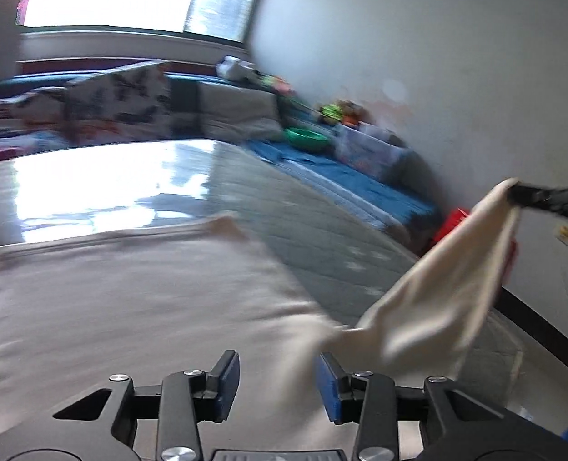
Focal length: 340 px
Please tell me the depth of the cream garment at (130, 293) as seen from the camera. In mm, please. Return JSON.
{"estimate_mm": 241}
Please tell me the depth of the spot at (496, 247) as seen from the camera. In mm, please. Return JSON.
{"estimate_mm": 234}
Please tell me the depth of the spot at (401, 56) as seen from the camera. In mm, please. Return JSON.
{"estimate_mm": 1988}
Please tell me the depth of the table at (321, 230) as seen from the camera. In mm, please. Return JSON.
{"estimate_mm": 447}
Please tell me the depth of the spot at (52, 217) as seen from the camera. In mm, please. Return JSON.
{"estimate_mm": 315}
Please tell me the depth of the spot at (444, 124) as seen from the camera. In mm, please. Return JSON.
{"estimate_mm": 1881}
